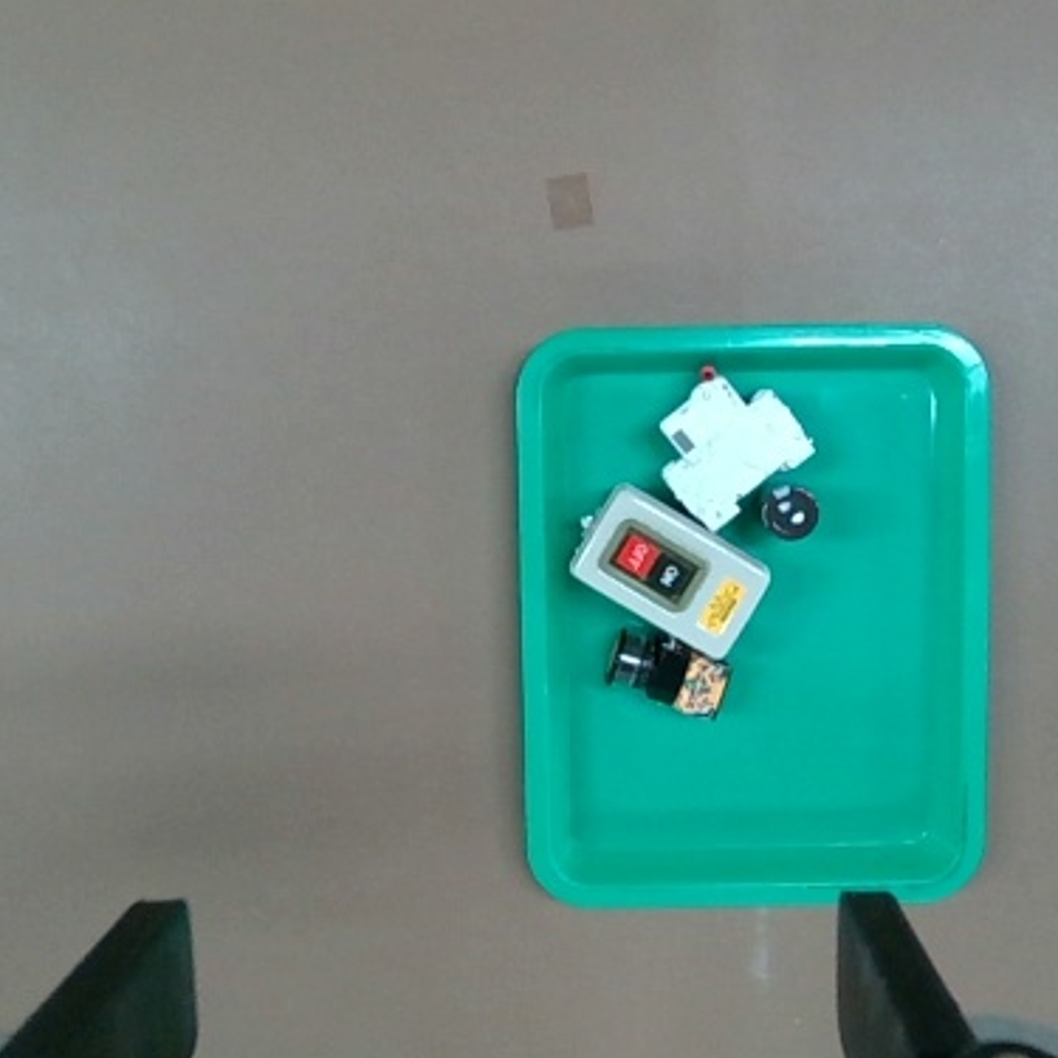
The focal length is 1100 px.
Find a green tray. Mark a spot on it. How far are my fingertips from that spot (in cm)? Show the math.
Where the fingertips would meet: at (521, 916), depth ≈ 16.4 cm
Green tray: at (836, 780), depth ≈ 64.6 cm
Ahead = object depth − fingertip depth = 64.6 − 16.4 = 48.2 cm
Right of the fingertips ≈ 15.6 cm
Down from the fingertips ≈ 10.2 cm
Total distance = √(ahead² + right² + down²) = √(48.2² + 15.6² + 10.2²) = 51.7 cm
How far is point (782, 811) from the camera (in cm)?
64.8
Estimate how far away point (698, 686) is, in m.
0.616
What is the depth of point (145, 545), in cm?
63.6
